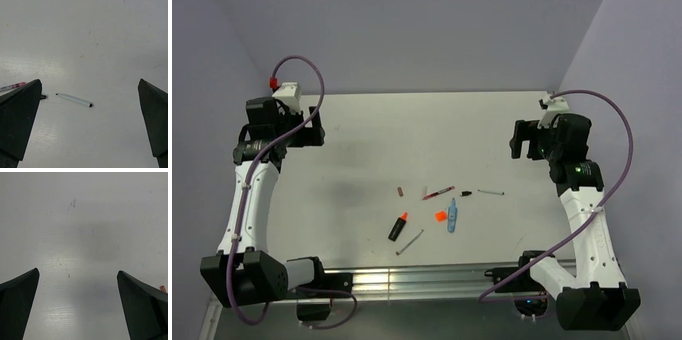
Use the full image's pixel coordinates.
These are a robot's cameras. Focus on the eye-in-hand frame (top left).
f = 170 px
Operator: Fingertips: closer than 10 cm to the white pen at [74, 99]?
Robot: no
